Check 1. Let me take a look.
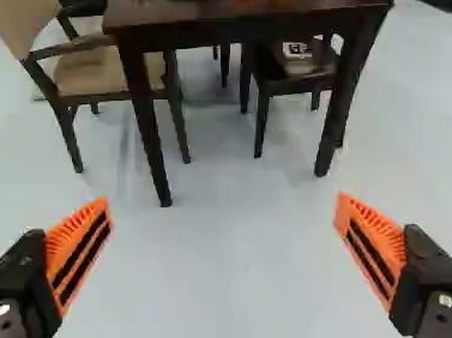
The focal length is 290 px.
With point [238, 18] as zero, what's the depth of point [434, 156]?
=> 67.6 cm.
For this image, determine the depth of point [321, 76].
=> 108.4 cm.
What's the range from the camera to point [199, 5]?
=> 73.3 cm.
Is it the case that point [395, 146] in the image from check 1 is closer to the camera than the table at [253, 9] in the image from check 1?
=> No.
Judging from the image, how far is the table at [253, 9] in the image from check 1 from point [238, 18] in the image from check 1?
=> 7.1 cm.
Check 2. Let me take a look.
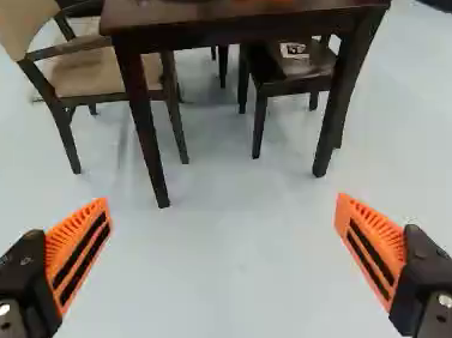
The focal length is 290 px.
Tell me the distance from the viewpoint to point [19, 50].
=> 84.4 cm.
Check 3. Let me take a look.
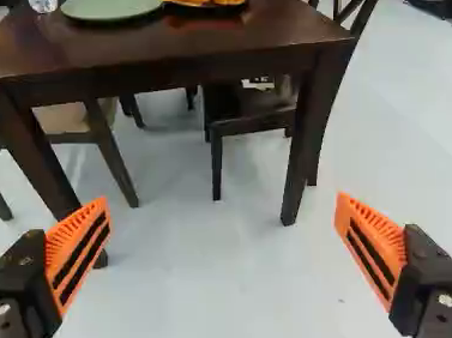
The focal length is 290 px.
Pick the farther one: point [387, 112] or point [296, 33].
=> Point [387, 112].
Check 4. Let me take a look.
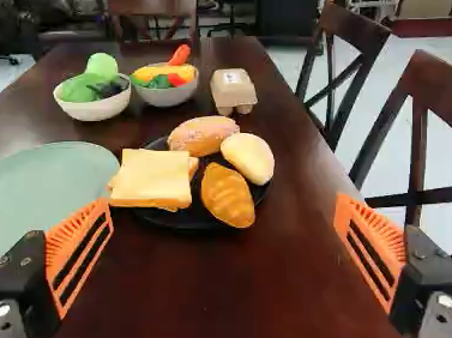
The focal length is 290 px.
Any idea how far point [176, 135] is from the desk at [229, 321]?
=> 30.9 cm.
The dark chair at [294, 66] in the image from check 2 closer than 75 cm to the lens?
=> No.
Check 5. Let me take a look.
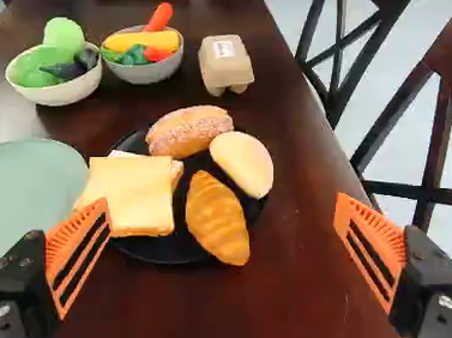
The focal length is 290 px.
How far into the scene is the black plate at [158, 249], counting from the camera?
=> 35.9 cm.
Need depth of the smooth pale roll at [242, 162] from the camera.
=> 38.6 cm.
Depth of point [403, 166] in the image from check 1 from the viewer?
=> 130.7 cm.
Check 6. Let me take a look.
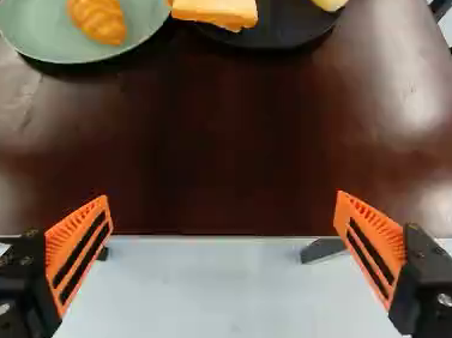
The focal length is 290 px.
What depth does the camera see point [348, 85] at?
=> 35.6 cm.
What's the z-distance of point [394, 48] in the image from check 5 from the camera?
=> 202.7 cm.
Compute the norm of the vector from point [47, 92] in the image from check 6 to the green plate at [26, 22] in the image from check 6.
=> 13.7 cm.
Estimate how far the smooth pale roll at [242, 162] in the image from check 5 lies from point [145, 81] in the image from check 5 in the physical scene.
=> 29.7 cm.
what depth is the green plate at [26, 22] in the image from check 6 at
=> 39.5 cm.
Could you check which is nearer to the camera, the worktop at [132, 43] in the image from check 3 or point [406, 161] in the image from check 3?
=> The worktop at [132, 43] in the image from check 3.
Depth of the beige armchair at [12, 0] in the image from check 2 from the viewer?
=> 84.1 cm.
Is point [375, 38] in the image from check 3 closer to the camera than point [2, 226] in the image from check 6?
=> No.
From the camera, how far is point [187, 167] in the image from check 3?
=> 128.8 cm.
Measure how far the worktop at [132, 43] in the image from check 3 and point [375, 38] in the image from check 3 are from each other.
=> 249.3 cm.
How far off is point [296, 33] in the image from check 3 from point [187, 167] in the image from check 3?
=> 81.7 cm.
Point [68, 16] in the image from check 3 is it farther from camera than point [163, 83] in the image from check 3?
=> Yes.
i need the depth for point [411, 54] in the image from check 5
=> 197.4 cm.
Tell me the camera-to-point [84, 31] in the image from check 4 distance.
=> 235.2 cm.
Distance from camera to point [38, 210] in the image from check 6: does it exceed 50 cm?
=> No.
